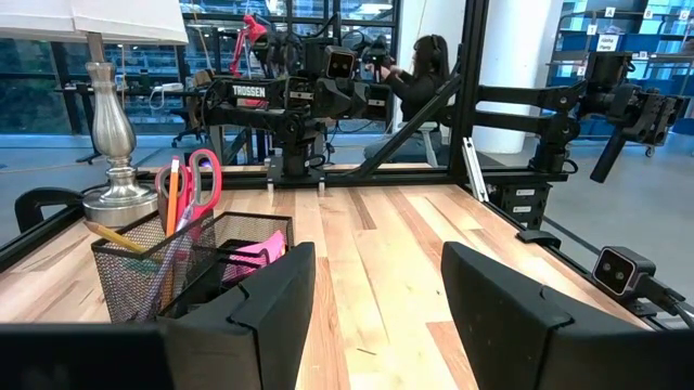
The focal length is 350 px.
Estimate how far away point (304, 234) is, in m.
0.55
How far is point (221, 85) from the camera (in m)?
0.63
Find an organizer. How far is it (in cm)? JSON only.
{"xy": [201, 247], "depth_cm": 36.3}
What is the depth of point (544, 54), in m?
4.09
